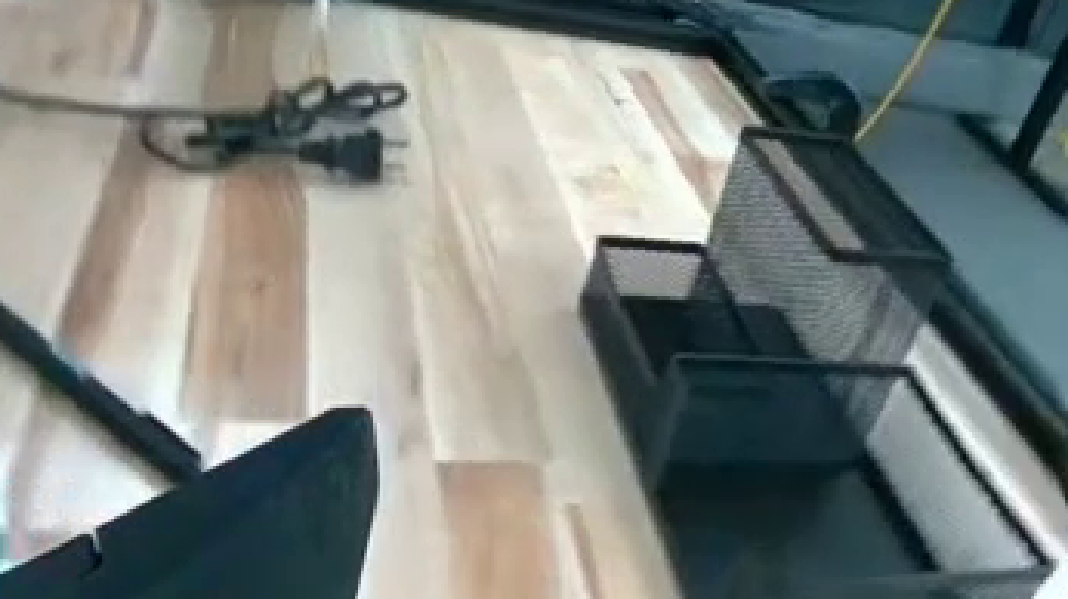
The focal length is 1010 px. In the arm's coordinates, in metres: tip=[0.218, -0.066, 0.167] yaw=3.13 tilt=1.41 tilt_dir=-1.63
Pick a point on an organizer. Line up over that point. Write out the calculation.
Organizer: at (807, 430)
Spot straight below the gripper: below the image
Offset right in the image: about 0.103 m
Offset up in the image: about 0.230 m
Image right, in the arm's axes = (cos(yaw), sin(yaw)) = (cos(3.13), sin(3.13)) = (-1.000, 0.012)
Image up, in the arm's axes = (-sin(yaw), cos(yaw)) = (-0.012, -1.000)
Move = offset right * image right + offset up * image up = 0.103 * (-1.000, 0.012) + 0.230 * (-0.012, -1.000) = (-0.106, -0.229) m
New position = tip + move = (0.218, -0.066) + (-0.106, -0.229) = (0.112, -0.295) m
Distance to move = sqrt((-0.106)^2 + (-0.229)^2) = 0.252 m
Lined up before the move (within 0.02 m)? 0.252 >= 0.02, so no
